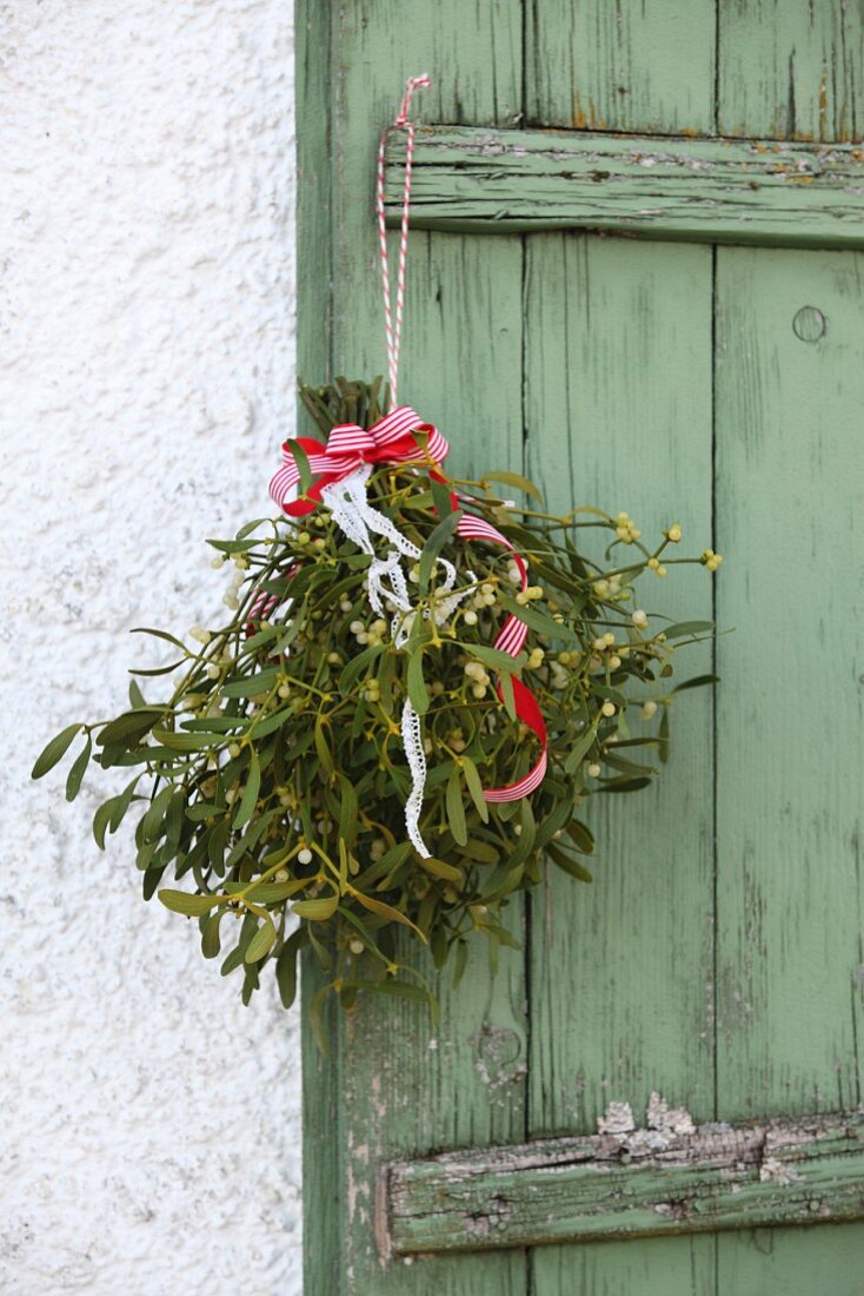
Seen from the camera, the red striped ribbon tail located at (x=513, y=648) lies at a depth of 117.2 centimetres.
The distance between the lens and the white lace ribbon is 116.4 centimetres.
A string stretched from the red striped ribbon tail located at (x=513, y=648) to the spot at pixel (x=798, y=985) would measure 37.9 centimetres.
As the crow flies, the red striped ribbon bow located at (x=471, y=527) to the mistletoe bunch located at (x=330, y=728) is 14.4 centimetres.
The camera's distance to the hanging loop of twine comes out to 130.4 centimetres.
